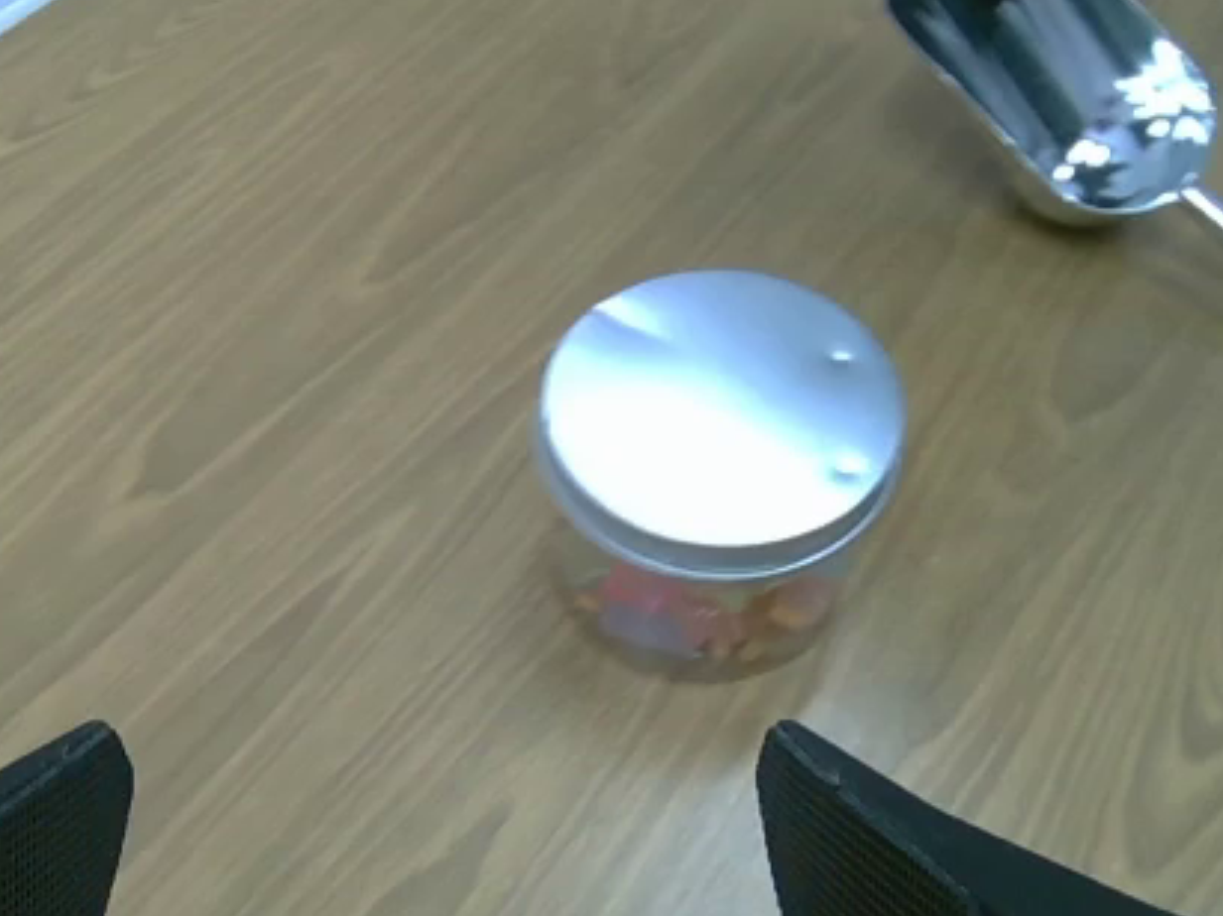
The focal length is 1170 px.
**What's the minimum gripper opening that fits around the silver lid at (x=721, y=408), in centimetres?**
8.2 centimetres, roughly.

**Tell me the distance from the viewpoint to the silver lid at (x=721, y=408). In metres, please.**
The silver lid at (x=721, y=408) sits about 0.267 metres away.

